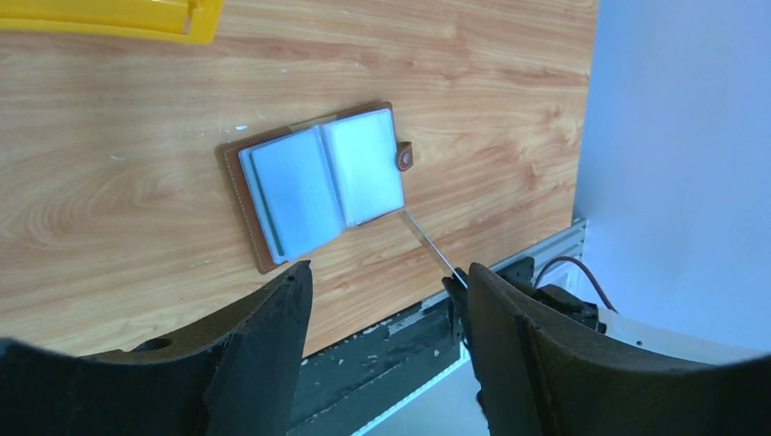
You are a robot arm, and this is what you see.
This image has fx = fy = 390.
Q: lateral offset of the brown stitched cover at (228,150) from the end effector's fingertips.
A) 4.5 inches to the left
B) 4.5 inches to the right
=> A)
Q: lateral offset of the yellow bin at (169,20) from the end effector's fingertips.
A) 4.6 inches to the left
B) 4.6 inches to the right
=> A)
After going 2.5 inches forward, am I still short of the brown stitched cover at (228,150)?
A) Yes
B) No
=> A)
